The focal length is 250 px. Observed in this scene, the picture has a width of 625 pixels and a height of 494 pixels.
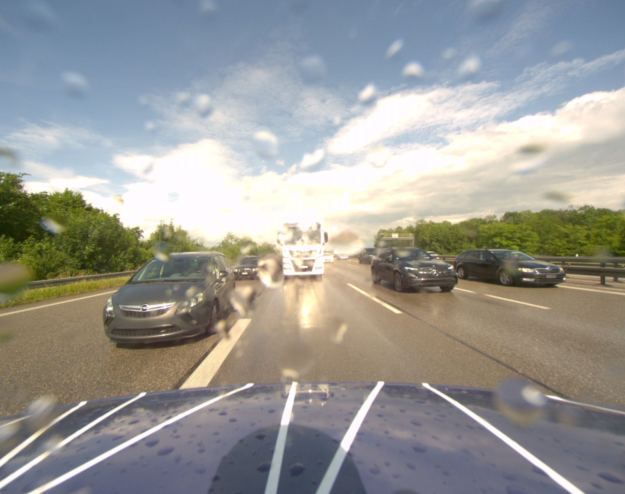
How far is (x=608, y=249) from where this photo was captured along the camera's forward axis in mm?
43441

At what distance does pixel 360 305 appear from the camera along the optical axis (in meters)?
7.83

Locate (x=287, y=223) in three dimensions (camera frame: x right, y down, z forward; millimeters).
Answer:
(-1567, -1369, 14973)

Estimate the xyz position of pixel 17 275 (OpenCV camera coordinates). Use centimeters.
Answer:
(-1378, 129, 1085)

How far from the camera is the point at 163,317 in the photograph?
3.78 meters

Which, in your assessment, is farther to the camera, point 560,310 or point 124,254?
point 124,254

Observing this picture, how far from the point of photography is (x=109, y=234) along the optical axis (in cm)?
1792

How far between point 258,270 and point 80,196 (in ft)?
68.6

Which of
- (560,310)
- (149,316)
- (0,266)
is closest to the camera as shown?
(149,316)

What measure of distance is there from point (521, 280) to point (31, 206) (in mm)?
29572

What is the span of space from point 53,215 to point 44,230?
4.86m

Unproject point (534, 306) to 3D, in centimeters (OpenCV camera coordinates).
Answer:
(595, 162, 725)

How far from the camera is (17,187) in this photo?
53.6 feet

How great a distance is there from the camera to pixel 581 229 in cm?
4903

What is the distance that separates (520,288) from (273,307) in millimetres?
9882

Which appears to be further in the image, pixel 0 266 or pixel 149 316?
pixel 0 266

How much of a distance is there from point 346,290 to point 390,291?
173 centimetres

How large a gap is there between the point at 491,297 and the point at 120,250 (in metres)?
24.1

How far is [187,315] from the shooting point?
4.10m

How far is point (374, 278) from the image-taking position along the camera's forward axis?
12.4 m

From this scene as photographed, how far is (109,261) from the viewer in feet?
57.5

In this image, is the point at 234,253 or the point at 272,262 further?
the point at 234,253

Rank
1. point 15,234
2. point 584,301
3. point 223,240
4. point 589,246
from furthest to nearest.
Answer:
1. point 223,240
2. point 589,246
3. point 15,234
4. point 584,301
